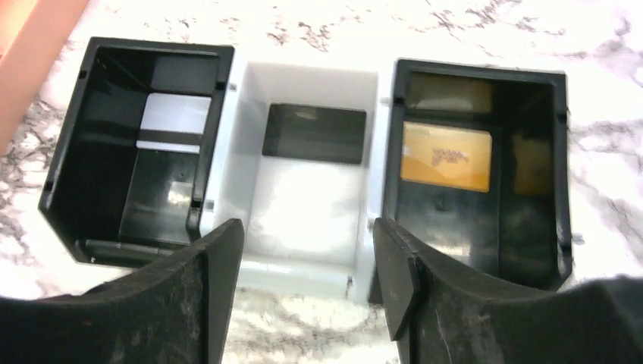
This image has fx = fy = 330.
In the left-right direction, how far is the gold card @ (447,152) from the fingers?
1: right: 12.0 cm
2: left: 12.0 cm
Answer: 1
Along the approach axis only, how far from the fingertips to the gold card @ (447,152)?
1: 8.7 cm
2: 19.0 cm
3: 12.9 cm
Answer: 3
